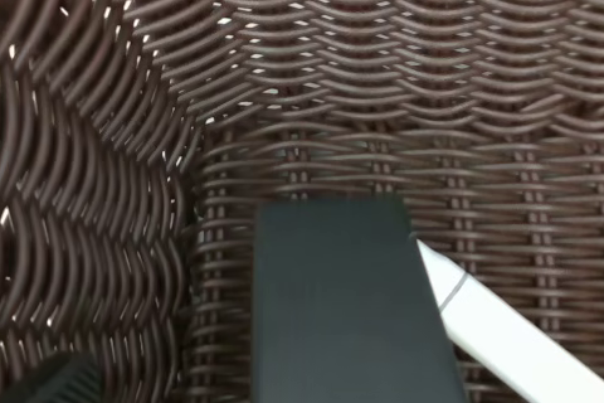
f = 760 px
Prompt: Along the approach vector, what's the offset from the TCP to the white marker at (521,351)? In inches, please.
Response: About 2.2 in, forward only.

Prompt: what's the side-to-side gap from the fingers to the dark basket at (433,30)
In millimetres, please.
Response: Probably 21 mm right.

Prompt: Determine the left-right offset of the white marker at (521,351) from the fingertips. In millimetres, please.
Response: 42 mm right, more or less.

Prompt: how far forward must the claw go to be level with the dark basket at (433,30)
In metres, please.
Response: Around 0.085 m forward.

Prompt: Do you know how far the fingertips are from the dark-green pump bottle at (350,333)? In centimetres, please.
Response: 0.8 cm, roughly.

